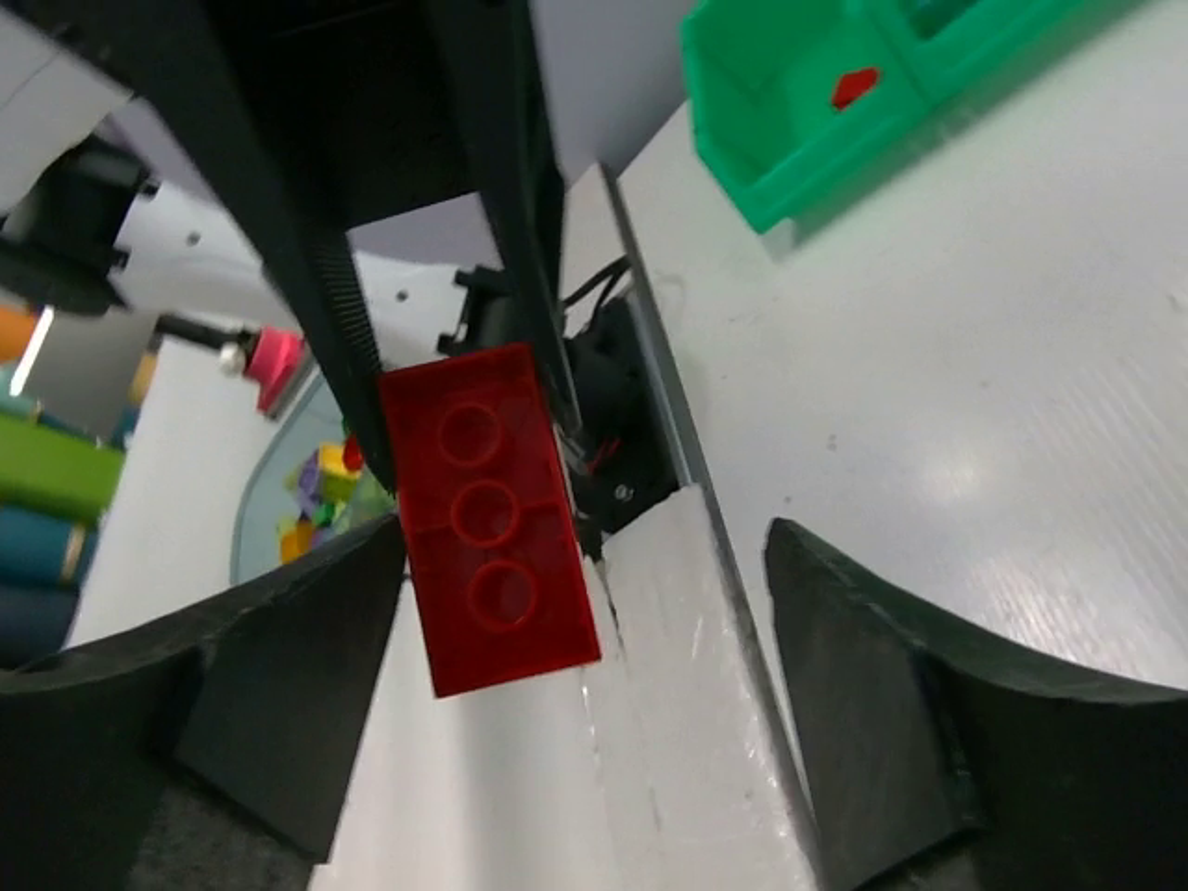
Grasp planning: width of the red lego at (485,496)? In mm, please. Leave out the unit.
30
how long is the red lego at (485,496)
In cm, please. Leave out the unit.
6.1
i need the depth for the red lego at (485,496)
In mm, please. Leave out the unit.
135
